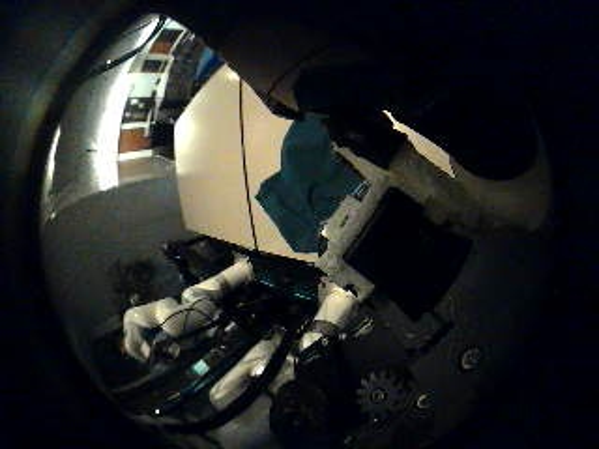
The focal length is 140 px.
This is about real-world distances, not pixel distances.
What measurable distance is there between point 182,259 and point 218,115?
95.7 centimetres

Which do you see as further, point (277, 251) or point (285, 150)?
point (277, 251)

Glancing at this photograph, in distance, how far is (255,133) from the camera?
0.380 m

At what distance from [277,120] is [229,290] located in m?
0.660

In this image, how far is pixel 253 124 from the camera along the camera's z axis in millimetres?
375

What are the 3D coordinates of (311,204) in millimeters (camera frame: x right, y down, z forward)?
(30, -35, 292)

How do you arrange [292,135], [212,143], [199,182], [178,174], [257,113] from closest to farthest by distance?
[292,135], [257,113], [212,143], [199,182], [178,174]

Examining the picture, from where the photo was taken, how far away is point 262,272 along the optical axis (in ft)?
2.019

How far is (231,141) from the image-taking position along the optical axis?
1.442 ft

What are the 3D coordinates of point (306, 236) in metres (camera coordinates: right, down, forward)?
(0.021, 0.035, 0.325)

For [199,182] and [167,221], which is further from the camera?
[167,221]

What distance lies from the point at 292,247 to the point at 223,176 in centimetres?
40.4

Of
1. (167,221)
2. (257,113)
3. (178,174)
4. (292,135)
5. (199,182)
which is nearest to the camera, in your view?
(292,135)

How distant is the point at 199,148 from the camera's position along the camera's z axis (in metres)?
0.591

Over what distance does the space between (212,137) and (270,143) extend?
1.192 feet

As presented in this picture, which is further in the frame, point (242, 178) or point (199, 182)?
point (199, 182)

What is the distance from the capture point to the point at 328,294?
1.400 feet

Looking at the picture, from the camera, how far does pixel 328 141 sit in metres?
0.251

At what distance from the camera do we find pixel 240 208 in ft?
1.611

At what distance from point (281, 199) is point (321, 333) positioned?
35.2 cm

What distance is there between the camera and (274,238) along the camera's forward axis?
43.7 cm

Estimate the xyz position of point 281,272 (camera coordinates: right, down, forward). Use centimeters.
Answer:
(-6.2, 20.4, 54.8)

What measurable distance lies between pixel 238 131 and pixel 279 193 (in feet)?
0.930
